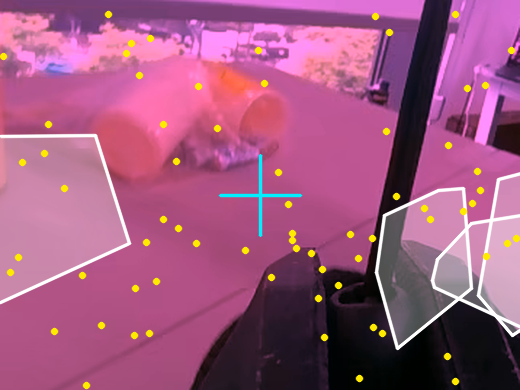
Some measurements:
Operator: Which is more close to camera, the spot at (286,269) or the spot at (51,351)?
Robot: the spot at (286,269)
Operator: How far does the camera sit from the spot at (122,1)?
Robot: 82.4 centimetres
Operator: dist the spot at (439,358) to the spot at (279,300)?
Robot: 2.1 centimetres
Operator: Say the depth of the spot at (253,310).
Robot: 7.4 centimetres
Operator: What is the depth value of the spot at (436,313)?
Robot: 6.8 centimetres
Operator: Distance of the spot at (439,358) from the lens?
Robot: 6.2 centimetres
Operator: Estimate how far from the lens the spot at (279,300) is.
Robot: 7.4 centimetres
